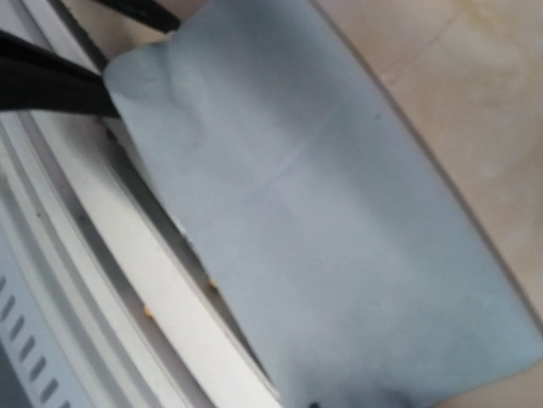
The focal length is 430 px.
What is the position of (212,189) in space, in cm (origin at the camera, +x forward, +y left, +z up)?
(13.0, 1.7, 0.4)

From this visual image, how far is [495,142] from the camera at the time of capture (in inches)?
3.71

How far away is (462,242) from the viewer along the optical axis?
9.7cm

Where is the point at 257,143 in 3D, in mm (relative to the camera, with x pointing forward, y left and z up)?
(124, 3, 18)

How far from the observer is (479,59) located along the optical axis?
0.10 metres

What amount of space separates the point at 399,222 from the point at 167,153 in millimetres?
74

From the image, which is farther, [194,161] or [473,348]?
[194,161]

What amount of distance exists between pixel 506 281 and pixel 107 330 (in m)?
0.13

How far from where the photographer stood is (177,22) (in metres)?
0.13

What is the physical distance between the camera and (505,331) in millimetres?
91

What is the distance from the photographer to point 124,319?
14.5 centimetres

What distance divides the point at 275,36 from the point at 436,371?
0.332ft

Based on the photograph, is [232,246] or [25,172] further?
[25,172]

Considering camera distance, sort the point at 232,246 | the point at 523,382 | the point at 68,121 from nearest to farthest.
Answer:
the point at 523,382 < the point at 232,246 < the point at 68,121

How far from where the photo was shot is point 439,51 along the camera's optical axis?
0.10 metres

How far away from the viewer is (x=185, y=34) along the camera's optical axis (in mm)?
137

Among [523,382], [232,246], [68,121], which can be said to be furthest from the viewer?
[68,121]

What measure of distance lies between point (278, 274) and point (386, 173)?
40 millimetres

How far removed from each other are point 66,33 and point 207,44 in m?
0.08

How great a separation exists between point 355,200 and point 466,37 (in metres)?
0.05

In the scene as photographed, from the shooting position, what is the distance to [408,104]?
0.10m

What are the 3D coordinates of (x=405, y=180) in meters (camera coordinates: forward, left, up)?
(0.104, -0.034, 0.006)

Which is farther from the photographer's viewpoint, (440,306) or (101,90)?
(101,90)
